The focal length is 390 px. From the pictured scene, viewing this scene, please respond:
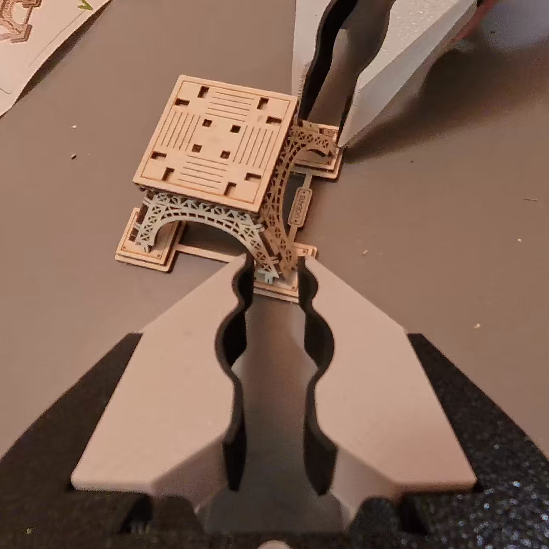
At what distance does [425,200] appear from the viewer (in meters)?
0.170

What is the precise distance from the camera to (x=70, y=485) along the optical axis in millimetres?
61

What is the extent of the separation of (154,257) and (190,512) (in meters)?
0.124

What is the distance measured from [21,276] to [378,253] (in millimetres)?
156

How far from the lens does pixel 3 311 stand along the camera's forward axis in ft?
0.553

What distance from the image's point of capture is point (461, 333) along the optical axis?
148 mm

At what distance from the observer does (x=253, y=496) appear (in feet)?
0.437

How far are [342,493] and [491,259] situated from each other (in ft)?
0.407

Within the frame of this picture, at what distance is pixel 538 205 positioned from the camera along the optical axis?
16.4 cm

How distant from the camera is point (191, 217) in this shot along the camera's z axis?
14.2cm

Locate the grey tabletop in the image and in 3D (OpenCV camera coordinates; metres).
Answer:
[516, 288], at (0.095, 0.006, 0.152)

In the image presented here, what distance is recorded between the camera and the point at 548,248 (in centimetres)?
15.6

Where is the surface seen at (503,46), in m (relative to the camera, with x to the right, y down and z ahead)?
(0.111, -0.109, 0.195)

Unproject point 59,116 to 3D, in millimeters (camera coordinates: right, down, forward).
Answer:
(-110, -80, 206)
